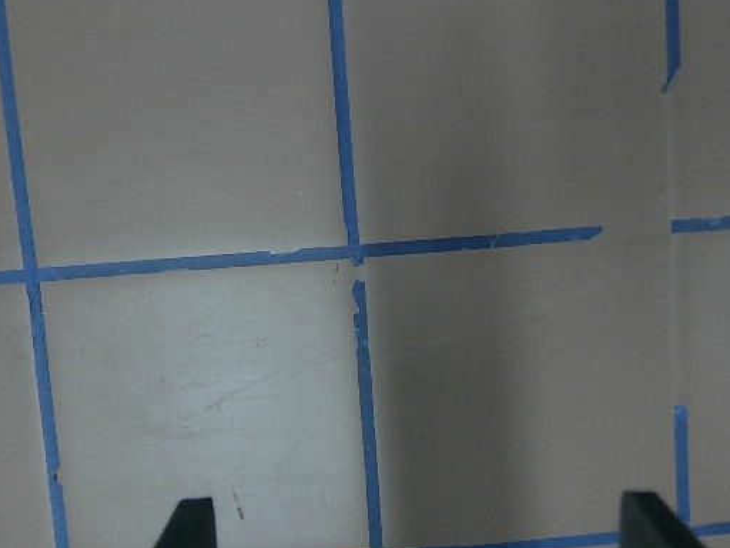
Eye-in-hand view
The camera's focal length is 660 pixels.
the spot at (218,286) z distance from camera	0.493 m
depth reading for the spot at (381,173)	0.486 m
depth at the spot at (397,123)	0.483 m
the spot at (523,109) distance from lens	0.483 m
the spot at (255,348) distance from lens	0.498 m
